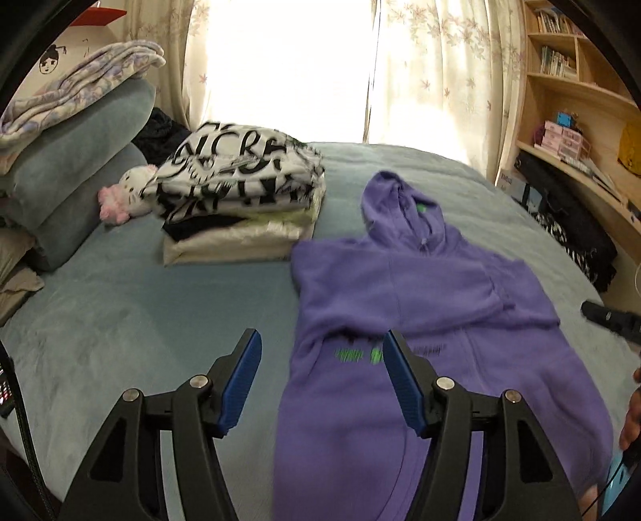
How far does the camera sit from the spot at column 502, row 239? (in centimetres) Just the number.
Answer:
51.7
How far does the camera sit from the spot at column 192, row 298? (in centimetres) Just the number.
Answer:
32.6
How far does the camera sit from the spot at column 384, row 105? (in centimetres) Just the number.
Answer:
102.3
How far does the camera sit from the spot at column 397, row 425? (in centimetres) Just the number.
Answer:
19.7
How far does the camera sit from the spot at column 342, row 291? (in centimetres) Just the number.
Answer:
34.1
How far does the camera sit from the spot at column 222, row 424? (in centimetres) Just the number.
Answer:
5.8
Distance of the spot at column 269, row 201 from camera < 19cm? Reply YES or NO.
Answer:
NO.
